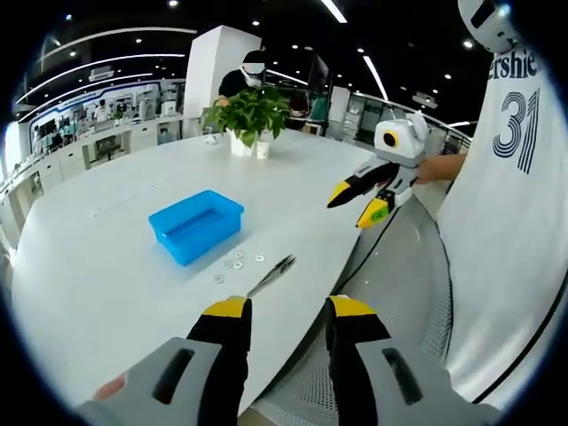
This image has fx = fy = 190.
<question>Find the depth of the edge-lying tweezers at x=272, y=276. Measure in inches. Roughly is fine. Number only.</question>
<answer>12</answer>
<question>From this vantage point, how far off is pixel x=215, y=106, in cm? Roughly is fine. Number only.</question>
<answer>71</answer>
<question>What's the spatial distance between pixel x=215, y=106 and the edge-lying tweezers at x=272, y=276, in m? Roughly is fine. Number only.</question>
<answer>0.78</answer>
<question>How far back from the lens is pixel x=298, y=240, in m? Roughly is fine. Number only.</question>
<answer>0.39</answer>
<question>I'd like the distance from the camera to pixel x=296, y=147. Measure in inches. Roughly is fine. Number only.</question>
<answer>44</answer>
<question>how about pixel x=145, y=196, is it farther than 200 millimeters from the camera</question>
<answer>yes</answer>
